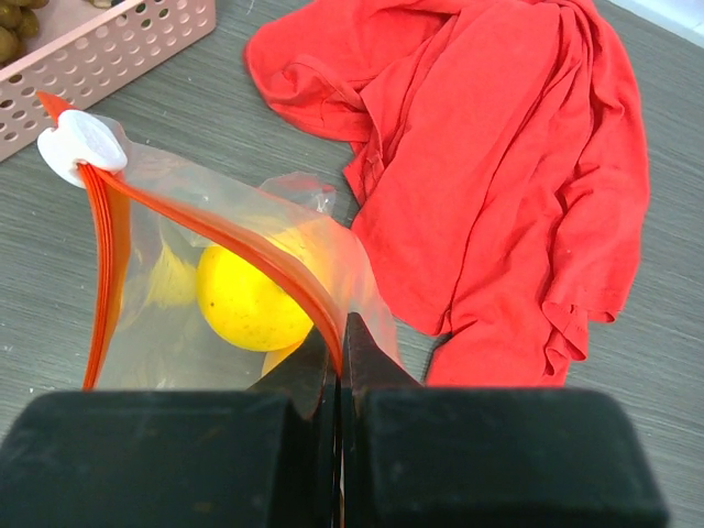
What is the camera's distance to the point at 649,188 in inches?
17.16

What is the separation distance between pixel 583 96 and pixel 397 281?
0.784 feet

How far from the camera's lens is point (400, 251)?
35.3 cm

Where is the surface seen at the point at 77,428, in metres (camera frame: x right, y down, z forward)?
(-0.021, 0.012, 0.033)

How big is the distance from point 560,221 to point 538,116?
0.312ft

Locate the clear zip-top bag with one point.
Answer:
(154, 330)

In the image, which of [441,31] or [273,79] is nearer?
[273,79]

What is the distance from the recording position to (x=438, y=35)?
1.264 ft

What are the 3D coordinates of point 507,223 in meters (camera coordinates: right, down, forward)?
(0.139, -0.039, 0.372)

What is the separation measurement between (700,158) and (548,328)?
11.19 inches

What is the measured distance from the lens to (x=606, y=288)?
0.39m

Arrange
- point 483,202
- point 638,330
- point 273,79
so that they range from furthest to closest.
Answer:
point 638,330, point 483,202, point 273,79

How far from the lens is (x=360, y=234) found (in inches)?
13.78

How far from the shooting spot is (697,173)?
0.45 m

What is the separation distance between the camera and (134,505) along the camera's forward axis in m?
0.03

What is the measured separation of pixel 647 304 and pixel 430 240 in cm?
23.7

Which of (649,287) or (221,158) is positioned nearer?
(221,158)

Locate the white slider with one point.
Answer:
[83,141]

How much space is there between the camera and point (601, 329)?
0.40 meters
